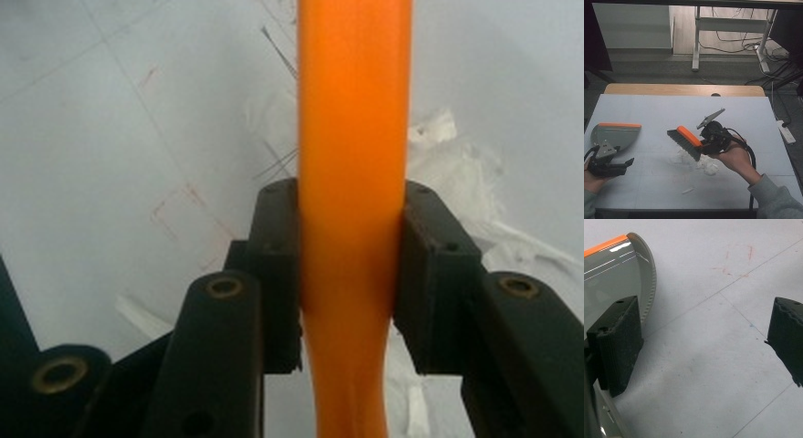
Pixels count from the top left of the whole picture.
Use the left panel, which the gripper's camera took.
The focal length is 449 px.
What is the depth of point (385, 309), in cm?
9.4
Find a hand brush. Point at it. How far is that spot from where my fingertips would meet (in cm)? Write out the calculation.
Where the fingertips would meet: pixel (339, 216), depth: about 11.2 cm
Hand brush: pixel (354, 100), depth: about 8.5 cm
Ahead = object depth - fingertip depth = 8.5 - 11.2 = -2.7 cm
Right of the fingertips: about 0.1 cm
Down from the fingertips: about -2.4 cm
Total distance = sqrt(ahead^2 + right^2 + down^2) = sqrt((-2.7)^2 + 0.1^2 + (-2.4)^2) = 3.6 cm
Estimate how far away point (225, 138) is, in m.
0.245
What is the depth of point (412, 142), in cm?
23.3
